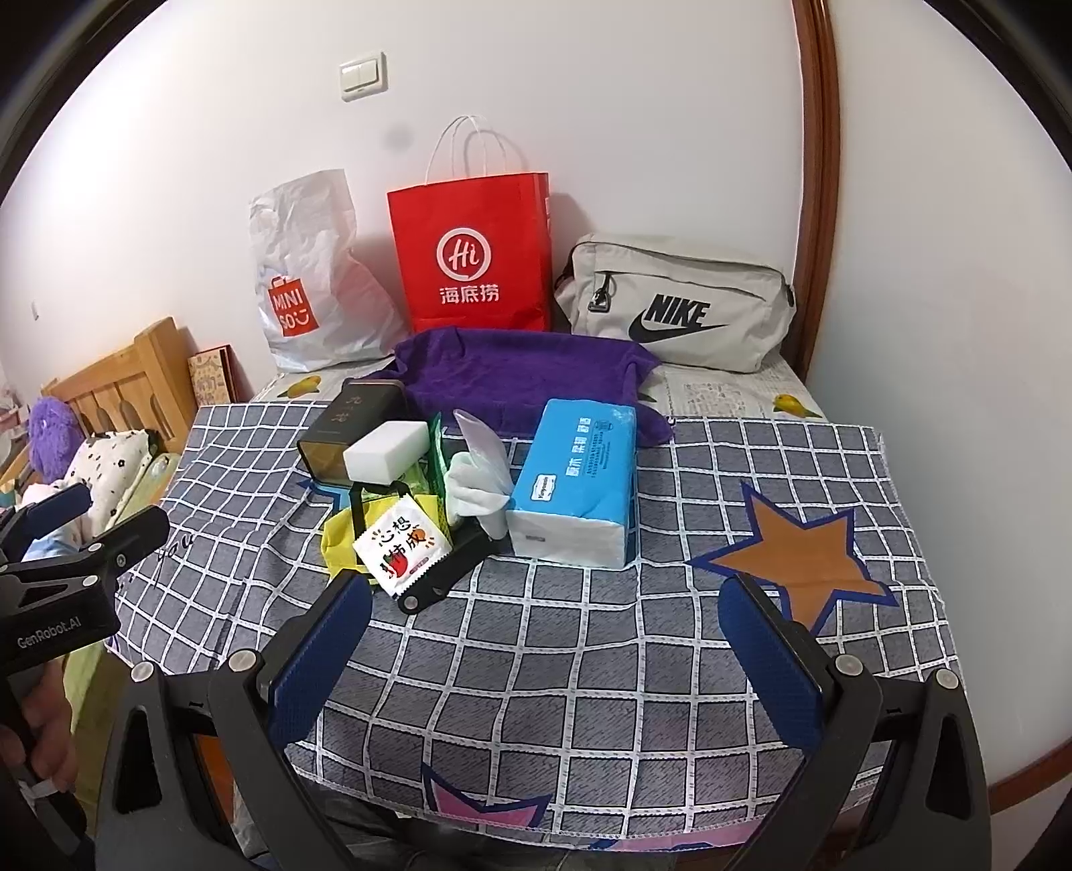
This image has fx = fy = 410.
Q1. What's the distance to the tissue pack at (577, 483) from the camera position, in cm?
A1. 30.9cm

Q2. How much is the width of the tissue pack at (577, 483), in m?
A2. 0.092m

